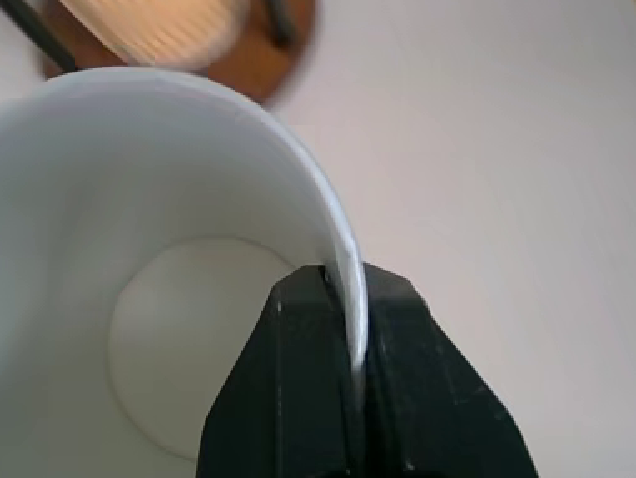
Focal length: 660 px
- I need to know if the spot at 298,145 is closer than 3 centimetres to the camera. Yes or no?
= no
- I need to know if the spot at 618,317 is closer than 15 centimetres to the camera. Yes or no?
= no
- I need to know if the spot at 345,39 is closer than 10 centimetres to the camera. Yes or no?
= no
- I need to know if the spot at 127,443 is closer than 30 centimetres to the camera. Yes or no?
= yes
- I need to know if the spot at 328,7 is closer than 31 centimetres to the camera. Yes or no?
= yes
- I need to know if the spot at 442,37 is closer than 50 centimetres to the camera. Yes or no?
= yes
